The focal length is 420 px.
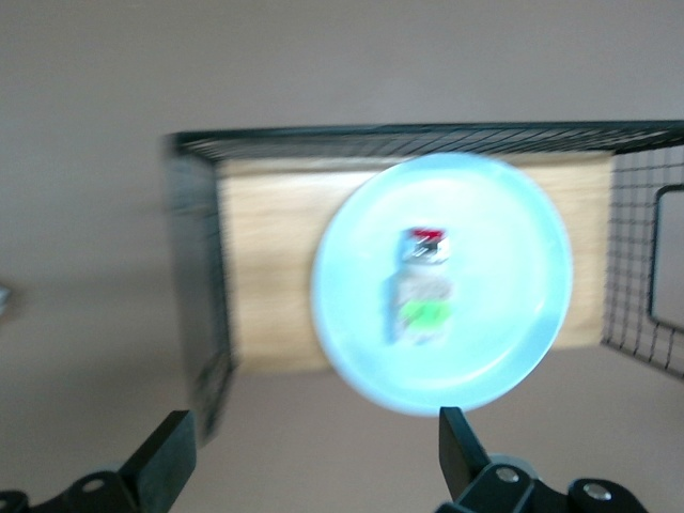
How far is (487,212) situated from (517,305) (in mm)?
80

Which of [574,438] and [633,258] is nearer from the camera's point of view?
[633,258]

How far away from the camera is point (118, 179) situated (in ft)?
1.383

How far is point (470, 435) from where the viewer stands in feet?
0.414

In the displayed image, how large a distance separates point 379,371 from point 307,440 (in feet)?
0.745

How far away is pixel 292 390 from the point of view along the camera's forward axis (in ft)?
1.572

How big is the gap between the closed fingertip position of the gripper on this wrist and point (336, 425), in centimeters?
35.4

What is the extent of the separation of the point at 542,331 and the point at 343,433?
0.907ft

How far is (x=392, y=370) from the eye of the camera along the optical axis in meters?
0.321

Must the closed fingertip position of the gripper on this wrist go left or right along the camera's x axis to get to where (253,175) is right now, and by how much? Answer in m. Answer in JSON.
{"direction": "left", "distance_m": 0.056}

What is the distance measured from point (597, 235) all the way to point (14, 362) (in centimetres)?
58.5

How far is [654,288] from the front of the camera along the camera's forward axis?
0.500 meters

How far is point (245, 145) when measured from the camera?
0.807ft

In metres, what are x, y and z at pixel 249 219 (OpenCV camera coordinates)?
(-0.071, -0.031, 0.308)

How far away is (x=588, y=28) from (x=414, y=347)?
1.351 feet

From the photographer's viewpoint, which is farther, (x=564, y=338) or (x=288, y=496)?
(x=288, y=496)

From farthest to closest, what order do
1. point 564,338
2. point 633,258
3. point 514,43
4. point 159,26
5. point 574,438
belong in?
point 574,438 → point 633,258 → point 514,43 → point 159,26 → point 564,338

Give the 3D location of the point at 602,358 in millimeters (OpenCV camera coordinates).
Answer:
(325, 123, 519)

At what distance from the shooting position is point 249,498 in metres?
0.495

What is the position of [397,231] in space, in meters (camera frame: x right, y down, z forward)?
(0.038, -0.022, 0.303)

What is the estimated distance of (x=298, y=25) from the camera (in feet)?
1.376

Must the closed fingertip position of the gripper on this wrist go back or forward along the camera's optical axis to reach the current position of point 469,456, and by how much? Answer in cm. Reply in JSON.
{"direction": "back", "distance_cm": 4.9}

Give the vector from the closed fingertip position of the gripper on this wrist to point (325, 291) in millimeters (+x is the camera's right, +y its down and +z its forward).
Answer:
(-4, -40, 141)

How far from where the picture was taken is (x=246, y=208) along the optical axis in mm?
307

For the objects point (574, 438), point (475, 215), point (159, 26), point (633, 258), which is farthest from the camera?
point (574, 438)

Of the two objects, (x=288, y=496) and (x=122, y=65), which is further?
(x=288, y=496)

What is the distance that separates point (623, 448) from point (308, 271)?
1.688 feet
